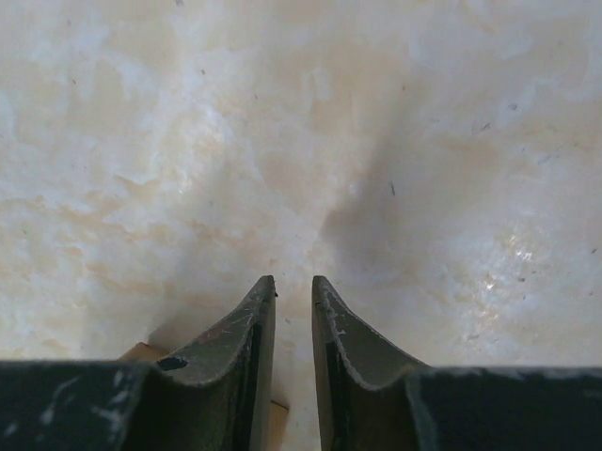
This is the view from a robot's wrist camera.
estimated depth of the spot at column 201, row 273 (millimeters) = 216
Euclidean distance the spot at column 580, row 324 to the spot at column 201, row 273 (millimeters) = 178
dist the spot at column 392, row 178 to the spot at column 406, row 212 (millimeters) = 17
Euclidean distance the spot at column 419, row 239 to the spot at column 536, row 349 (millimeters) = 70
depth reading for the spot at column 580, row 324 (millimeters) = 168
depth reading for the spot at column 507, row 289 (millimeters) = 173
